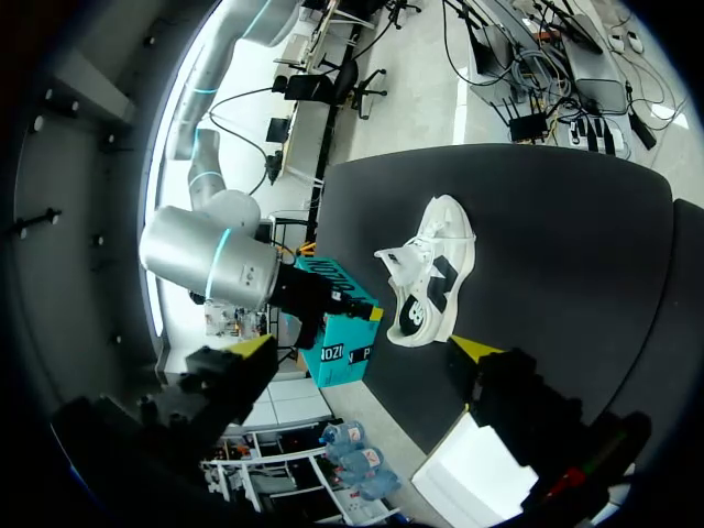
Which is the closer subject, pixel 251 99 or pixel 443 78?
pixel 443 78

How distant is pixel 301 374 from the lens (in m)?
3.301

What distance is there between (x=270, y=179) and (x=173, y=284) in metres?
2.171

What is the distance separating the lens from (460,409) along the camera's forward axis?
0.360m

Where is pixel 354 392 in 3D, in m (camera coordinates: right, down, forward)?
(-0.026, 1.460, 2.235)

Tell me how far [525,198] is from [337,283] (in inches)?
22.02

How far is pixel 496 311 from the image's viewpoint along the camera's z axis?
331mm

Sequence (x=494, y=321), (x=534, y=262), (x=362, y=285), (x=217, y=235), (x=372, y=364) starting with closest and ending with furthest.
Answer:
(x=217, y=235), (x=534, y=262), (x=494, y=321), (x=372, y=364), (x=362, y=285)

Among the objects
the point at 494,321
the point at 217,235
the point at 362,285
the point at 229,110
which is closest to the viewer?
the point at 217,235

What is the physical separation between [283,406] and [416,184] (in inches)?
126.92

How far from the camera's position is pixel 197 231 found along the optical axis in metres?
0.230

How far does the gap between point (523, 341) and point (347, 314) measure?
28.6cm

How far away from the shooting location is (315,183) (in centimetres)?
327.6

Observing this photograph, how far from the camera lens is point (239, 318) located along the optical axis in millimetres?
3231

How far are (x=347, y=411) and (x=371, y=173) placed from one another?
271.6 centimetres

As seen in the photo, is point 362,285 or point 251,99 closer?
point 362,285

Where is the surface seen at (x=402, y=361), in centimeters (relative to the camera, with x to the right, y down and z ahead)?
(11.3, 25.9, 53.6)

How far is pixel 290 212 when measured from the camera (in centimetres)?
323.2

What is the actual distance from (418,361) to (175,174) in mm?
3498

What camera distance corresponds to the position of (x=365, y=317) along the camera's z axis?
35.9 centimetres

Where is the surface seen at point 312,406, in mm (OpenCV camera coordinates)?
(-617, 2069, 2723)

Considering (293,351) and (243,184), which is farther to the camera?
(293,351)

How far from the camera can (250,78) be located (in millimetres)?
2278
